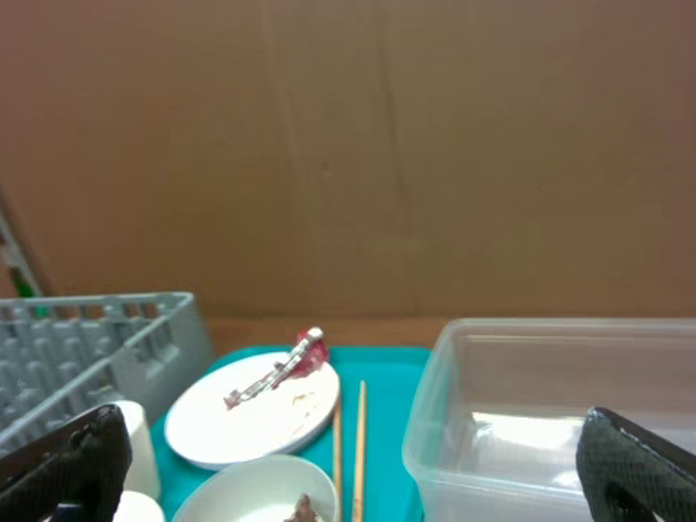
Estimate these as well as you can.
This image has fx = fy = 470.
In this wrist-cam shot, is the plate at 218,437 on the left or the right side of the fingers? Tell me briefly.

left

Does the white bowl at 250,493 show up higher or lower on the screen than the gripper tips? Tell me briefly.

The white bowl at 250,493 is lower in the photo.

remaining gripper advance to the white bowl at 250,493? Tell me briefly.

The white bowl at 250,493: 19.0 centimeters.

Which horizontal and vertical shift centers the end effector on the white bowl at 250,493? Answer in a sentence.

That's 8.2 centimeters to the left and 25.4 centimeters down.

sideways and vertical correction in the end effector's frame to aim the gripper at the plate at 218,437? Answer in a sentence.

To center the plate at 218,437 on the tool axis, the gripper moves 13.8 centimeters to the left and 29.3 centimeters down.

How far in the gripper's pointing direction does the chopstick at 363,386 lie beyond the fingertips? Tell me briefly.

Close to 34.6 centimeters.

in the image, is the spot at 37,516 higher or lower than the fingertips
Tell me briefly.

In the image, the spot at 37,516 appears lower than the fingertips.

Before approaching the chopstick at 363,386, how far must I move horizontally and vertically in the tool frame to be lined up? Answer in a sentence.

Aligning the claw with the chopstick at 363,386 in the gripper's own frame takes 1.1 centimeters to the right and 27.5 centimeters down.

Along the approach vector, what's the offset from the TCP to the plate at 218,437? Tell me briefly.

Around 28.7 centimeters forward.

